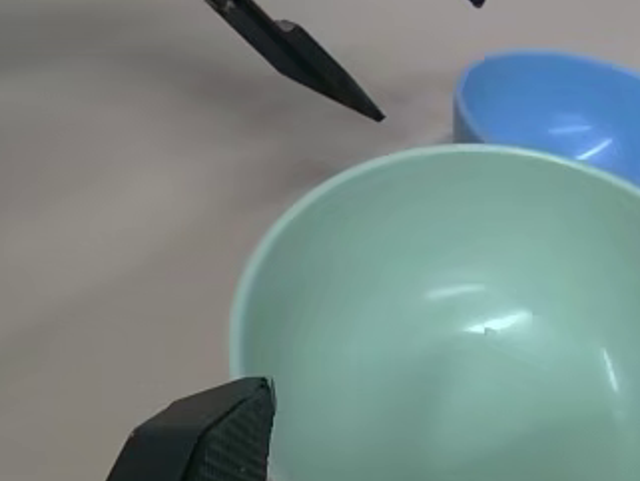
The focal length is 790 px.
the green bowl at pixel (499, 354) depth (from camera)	24 cm
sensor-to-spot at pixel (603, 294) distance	24 cm
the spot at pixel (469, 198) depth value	24 cm
